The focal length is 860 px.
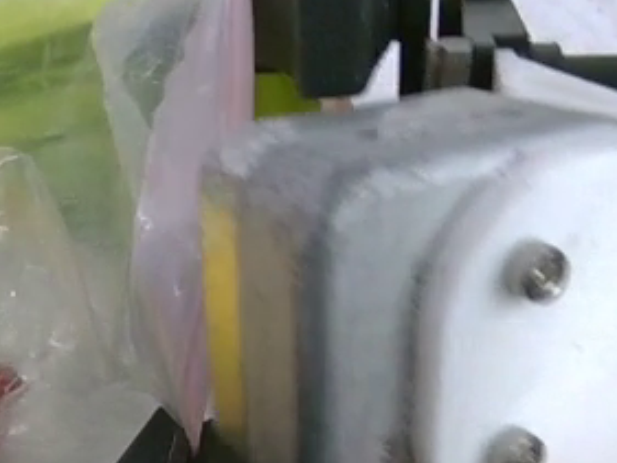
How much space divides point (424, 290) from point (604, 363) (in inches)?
0.86

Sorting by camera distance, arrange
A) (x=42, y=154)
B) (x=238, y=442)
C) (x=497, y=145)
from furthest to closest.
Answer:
1. (x=42, y=154)
2. (x=238, y=442)
3. (x=497, y=145)

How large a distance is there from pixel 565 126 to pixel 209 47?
0.348 feet

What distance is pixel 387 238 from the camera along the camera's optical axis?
8.0 cm

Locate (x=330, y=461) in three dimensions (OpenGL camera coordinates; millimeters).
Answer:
(2, -23, -83)

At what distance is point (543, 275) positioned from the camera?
0.082 meters

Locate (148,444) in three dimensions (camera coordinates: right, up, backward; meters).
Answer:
(-0.023, -0.031, -0.120)

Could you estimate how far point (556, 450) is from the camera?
89mm

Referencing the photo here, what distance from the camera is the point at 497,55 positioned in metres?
0.138

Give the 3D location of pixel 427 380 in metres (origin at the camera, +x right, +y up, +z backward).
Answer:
(0.011, -0.014, -0.083)

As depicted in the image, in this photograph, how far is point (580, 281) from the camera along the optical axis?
0.085 meters

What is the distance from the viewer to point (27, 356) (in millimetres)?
243

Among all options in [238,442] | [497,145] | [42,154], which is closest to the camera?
[497,145]

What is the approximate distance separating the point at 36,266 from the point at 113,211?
0.092 feet

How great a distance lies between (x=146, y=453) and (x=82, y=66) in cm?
16.7

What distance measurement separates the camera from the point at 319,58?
0.136 meters

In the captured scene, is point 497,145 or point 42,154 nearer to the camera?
point 497,145

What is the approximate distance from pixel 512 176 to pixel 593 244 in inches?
0.44

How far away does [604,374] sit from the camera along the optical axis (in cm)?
8.9

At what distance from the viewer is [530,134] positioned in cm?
8.5

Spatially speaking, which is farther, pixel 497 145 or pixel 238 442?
pixel 238 442

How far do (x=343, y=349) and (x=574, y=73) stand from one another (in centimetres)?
10.0
